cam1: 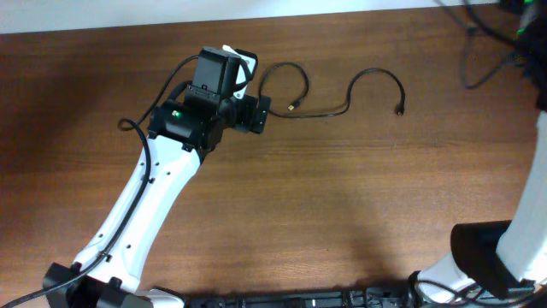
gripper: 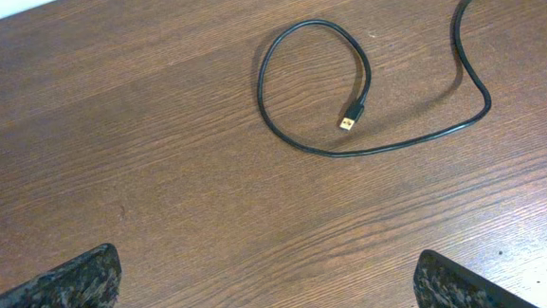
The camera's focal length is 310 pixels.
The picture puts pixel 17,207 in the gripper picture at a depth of 33 cm.
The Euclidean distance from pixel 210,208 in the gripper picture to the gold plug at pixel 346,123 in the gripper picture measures 17 cm.
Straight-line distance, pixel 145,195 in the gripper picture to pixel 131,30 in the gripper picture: 21 cm.
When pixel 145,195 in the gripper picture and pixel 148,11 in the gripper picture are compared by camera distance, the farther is pixel 148,11 in the gripper picture.
